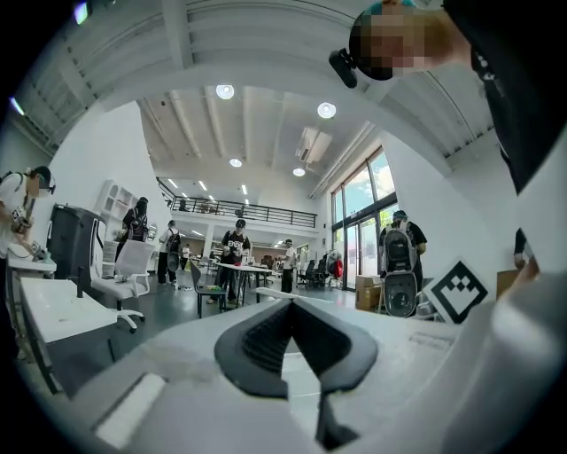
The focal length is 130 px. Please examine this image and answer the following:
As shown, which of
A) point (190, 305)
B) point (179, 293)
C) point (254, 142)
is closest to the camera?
point (190, 305)

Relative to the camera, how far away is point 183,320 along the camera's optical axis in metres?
1.203

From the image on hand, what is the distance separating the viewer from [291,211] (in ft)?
21.675

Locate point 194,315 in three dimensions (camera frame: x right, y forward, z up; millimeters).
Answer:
(-1255, 1426, -1162)

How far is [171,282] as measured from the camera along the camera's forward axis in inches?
100.87

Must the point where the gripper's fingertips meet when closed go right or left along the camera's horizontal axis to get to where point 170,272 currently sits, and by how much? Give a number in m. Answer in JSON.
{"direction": "left", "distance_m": 2.851}

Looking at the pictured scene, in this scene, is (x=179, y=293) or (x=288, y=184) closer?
(x=179, y=293)

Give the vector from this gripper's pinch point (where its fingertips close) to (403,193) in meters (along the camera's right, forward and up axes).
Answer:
(2.483, 2.139, 0.833)

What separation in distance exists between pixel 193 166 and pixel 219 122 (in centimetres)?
305.3

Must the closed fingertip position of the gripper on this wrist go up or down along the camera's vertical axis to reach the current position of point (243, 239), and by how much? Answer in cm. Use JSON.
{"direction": "down", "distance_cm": 13.2}

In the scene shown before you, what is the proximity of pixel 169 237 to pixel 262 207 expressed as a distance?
4.321m

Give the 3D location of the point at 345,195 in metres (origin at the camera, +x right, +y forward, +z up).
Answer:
(2.338, 4.978, 1.389)

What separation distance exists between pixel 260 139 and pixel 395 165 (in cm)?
515.1

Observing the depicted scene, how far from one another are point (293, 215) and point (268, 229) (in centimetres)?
145.8

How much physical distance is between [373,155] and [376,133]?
707 mm

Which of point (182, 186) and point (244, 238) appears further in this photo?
point (182, 186)

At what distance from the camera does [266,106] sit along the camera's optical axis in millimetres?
3635

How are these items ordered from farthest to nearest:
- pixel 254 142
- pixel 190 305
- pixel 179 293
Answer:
pixel 254 142 > pixel 179 293 > pixel 190 305

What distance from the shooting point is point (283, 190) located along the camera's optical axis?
271.26 inches

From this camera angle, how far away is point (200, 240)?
19.988 ft

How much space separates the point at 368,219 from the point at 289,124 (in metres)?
4.313

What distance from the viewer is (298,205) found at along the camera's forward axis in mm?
6849

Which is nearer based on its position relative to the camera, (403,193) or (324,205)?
(403,193)

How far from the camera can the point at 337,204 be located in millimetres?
5408

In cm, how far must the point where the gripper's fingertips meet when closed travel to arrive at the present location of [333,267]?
470.2

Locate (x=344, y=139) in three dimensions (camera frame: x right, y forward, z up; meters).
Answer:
(2.142, 4.169, 3.371)

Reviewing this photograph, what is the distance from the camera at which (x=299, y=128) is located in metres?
4.240
